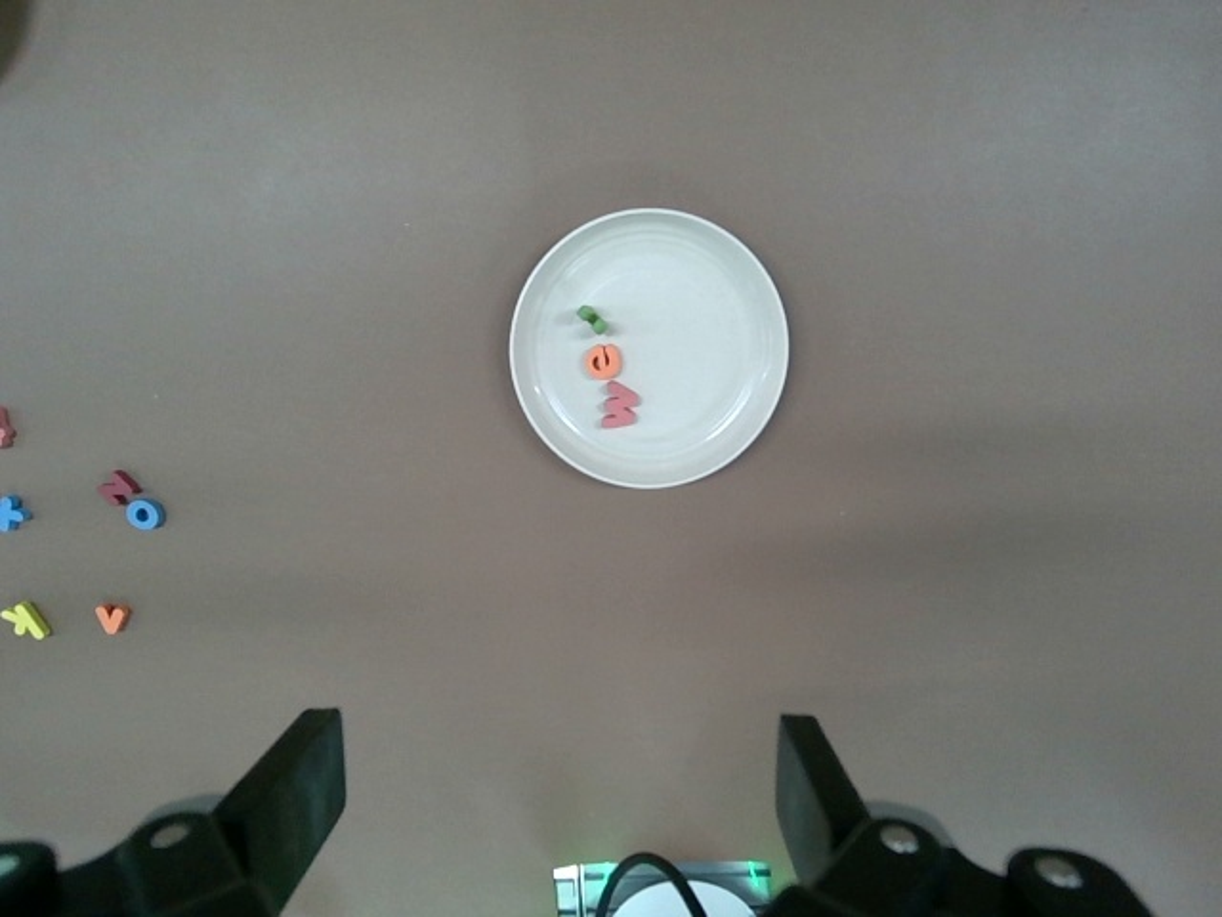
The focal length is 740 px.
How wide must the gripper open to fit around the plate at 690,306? about 197 mm
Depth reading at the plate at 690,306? about 535 mm
